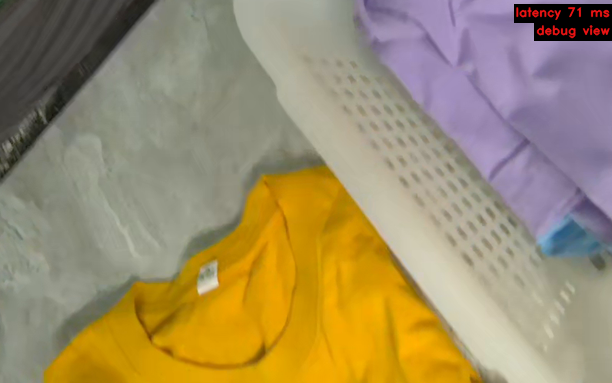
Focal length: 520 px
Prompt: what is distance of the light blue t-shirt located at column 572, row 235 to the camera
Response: 24.9 centimetres

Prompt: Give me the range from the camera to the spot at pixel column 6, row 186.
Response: 47.9 centimetres

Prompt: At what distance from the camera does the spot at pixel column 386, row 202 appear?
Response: 21.1 centimetres

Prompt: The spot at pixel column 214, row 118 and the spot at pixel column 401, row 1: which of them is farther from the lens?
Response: the spot at pixel column 214, row 118

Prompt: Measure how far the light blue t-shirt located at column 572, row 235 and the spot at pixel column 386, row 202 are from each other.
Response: 11.1 centimetres

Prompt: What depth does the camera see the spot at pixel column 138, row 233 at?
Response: 41.3 centimetres

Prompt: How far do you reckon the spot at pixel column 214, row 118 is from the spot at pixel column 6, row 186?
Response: 20.4 centimetres

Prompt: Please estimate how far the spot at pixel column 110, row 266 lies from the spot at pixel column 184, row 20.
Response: 17.8 centimetres

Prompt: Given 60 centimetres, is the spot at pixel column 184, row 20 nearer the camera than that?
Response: yes

